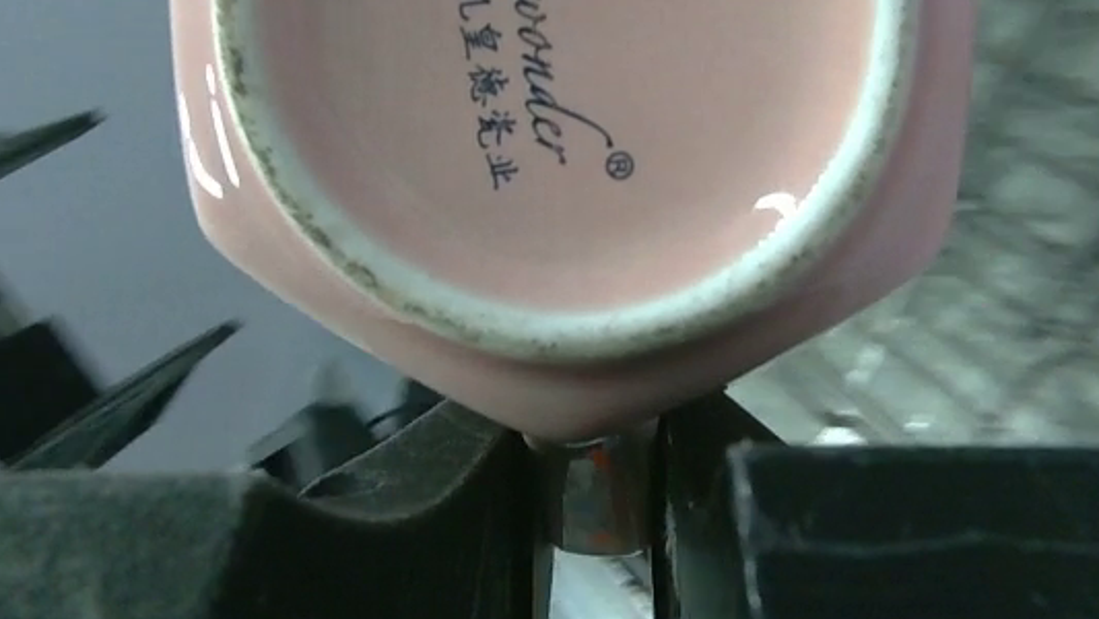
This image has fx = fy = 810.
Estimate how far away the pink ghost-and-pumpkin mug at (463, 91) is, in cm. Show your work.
Actual size ≈ 6.7 cm
Edges: (178, 91), (968, 91)
Size in pixels = 968 − 178 = 790 px
Distance from the camera = focal length × actual size ÷ size in pixels = 810 × 6.7 ÷ 790 = 6.9 cm
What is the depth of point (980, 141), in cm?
36.8
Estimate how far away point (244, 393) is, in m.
0.80
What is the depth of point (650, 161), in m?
0.07
